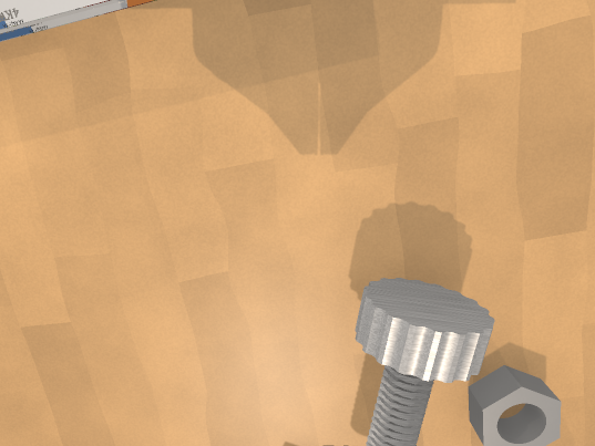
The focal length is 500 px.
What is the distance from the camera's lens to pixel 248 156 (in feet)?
0.517

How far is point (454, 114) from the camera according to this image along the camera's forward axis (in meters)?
0.157

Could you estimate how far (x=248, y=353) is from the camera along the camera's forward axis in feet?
0.581

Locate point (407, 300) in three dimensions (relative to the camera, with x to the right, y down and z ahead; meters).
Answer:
(0.033, 0.024, 0.152)

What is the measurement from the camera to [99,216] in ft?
0.528

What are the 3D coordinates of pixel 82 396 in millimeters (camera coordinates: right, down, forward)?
(-81, 66, 179)

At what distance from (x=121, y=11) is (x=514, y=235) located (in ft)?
0.466

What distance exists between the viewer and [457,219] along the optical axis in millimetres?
166

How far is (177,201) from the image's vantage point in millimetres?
161

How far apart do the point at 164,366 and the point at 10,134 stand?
95mm

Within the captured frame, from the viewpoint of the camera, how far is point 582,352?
182 millimetres

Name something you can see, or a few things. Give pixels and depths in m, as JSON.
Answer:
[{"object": "nut", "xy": [520, 425], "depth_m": 0.183}, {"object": "bolt", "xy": [419, 346], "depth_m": 0.138}]

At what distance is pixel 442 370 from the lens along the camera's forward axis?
139 mm

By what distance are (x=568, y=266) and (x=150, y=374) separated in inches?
5.93
